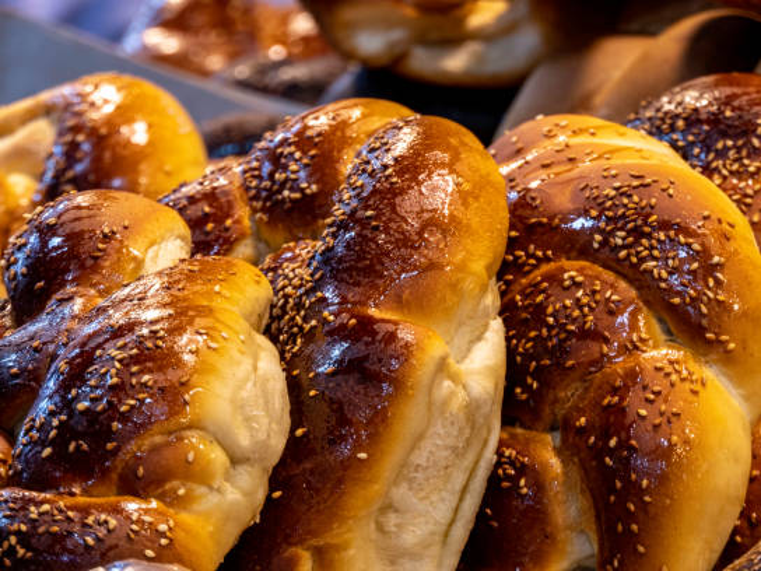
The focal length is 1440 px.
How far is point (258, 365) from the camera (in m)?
0.45
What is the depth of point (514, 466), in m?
0.48
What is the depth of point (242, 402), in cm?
43.4
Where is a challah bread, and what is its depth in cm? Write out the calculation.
Location: (386, 346)
Edge pixels: (361, 568), (407, 115)
Apparent size = sqrt((407 - 361)^2 + (568 - 115)^2) = 455 px
True size: about 14.5 cm
Distance = focal length * true size / apparent size = 1440 * 14.5 / 455 = 45.9 cm
